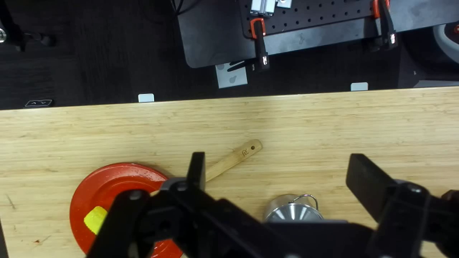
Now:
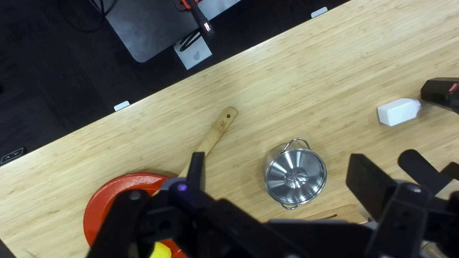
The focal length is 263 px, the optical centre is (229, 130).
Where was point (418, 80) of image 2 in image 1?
[442, 186]
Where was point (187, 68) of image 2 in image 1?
[219, 86]
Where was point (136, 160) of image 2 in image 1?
[149, 153]
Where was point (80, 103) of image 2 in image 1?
[110, 78]
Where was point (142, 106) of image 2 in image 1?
[177, 107]
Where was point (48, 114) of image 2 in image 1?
[77, 77]
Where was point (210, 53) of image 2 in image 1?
[245, 82]
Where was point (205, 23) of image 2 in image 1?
[264, 56]
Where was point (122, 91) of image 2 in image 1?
[152, 83]
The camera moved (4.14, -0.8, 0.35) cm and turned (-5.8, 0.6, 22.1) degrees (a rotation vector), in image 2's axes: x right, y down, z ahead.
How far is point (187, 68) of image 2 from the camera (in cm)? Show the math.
Same point in image 1: (219, 86)
Lens distortion: small
Corrected for the turn = (219, 86) rotated by (5.8, -0.6, -22.1) degrees = (195, 66)
Parallax in x = 195 − 187 = 8 px, too small to triangulate
Depth by eye ≈ 130.2 cm
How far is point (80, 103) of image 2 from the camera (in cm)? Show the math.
Same point in image 1: (110, 78)
Lens distortion: small
Corrected for the turn = (110, 78) rotated by (5.8, -0.6, -22.1) degrees = (89, 101)
Parallax in x = 89 − 80 = 9 px, too small to triangulate
Depth by eye ≈ 133.6 cm
